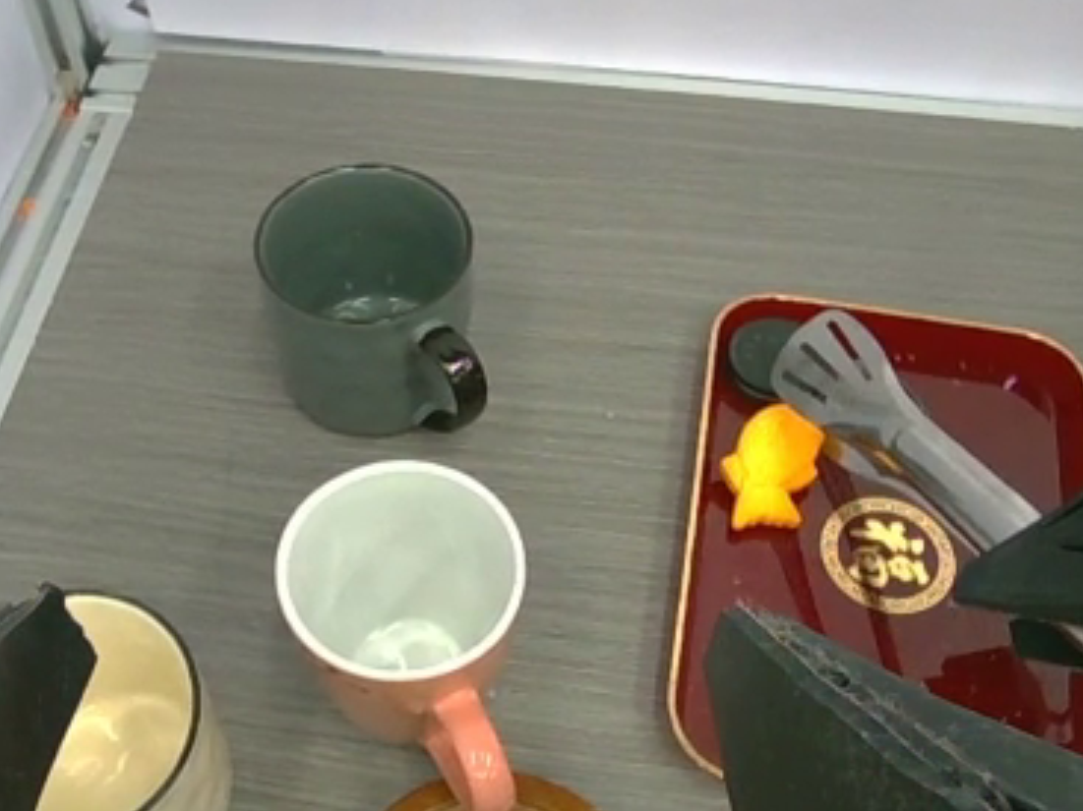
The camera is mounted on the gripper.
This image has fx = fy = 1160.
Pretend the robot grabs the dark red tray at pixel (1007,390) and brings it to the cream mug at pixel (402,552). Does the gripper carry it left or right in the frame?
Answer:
Left
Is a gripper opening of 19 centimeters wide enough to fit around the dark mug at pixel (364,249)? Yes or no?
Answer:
Yes
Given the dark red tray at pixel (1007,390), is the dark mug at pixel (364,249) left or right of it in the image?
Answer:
Left
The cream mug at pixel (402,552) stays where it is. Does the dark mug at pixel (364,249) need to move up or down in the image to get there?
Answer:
Down
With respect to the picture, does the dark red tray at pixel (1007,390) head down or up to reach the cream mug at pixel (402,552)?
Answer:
Down
